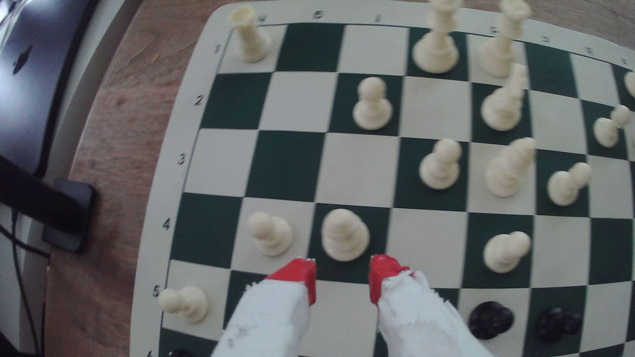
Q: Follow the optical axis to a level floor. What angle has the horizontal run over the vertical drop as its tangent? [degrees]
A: 21
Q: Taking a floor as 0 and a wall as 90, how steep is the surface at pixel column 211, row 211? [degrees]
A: 0
